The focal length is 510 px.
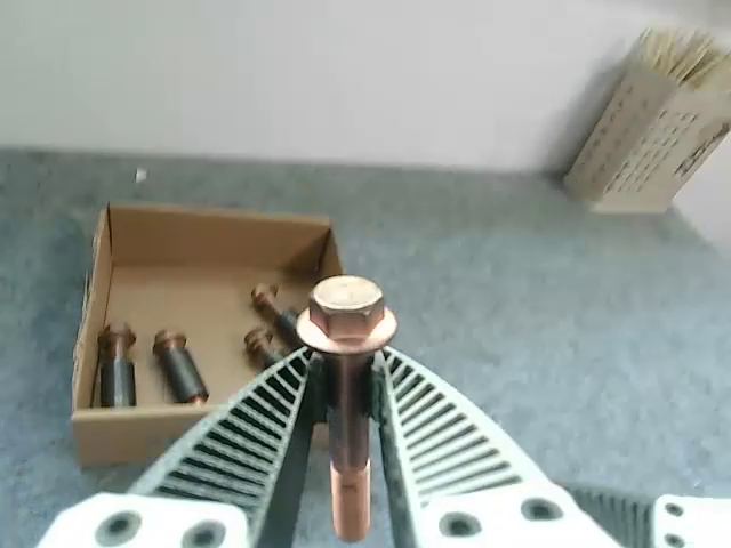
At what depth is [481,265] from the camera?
19.41 inches

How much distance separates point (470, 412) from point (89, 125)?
44.0 centimetres

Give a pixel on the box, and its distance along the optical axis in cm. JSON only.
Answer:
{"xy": [205, 240], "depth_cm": 36.8}

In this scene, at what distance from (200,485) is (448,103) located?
0.50m

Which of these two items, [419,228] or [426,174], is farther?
[426,174]

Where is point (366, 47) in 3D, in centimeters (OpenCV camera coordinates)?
(0.1, -20.0, 45.7)

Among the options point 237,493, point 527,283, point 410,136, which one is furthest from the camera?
point 410,136

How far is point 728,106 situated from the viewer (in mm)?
537

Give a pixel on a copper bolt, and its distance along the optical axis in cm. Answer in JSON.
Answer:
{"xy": [346, 377], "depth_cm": 11.8}

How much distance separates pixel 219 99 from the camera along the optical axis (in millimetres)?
449

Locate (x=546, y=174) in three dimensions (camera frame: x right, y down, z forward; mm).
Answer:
(227, -124, 649)

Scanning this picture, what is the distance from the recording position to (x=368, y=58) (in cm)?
46.5

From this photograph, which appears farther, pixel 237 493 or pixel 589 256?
pixel 589 256

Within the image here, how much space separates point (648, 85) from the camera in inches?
21.29

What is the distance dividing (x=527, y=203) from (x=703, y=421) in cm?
28.5

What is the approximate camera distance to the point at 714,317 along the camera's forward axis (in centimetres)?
53.2

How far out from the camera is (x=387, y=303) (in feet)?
1.39

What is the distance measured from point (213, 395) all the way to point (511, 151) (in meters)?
0.44

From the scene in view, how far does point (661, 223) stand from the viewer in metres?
0.66
